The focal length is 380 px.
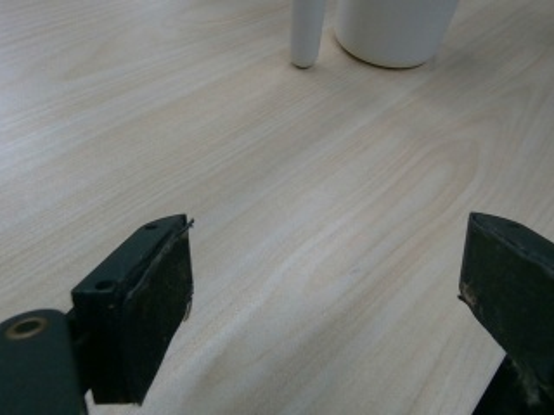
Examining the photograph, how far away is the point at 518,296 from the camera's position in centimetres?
7.1

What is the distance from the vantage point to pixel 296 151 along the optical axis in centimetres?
18.2

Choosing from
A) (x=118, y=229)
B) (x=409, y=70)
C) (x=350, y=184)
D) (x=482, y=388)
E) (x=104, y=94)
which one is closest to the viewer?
(x=482, y=388)

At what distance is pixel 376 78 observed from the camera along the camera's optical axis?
0.226m

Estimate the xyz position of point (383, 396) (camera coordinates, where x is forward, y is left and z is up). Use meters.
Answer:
(0.116, -0.034, -0.060)

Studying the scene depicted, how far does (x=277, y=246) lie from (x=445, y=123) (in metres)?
0.124

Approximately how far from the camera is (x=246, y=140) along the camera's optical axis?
0.185 m

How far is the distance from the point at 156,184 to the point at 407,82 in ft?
0.525

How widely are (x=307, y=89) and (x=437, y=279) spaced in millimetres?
128

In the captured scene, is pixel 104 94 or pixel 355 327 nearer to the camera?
pixel 355 327

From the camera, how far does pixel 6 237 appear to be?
144mm

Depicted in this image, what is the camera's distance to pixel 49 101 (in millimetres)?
194

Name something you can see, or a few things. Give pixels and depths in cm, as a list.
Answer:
- toothbrush handle [307,35]: 20.8 cm

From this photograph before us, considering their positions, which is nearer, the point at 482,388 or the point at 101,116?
the point at 482,388

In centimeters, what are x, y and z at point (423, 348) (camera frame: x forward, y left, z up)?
(12.7, -5.1, -4.9)

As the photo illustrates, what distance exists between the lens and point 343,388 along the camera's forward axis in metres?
0.118

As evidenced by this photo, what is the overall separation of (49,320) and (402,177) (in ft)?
0.498

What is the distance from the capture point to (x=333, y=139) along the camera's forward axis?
0.189 m
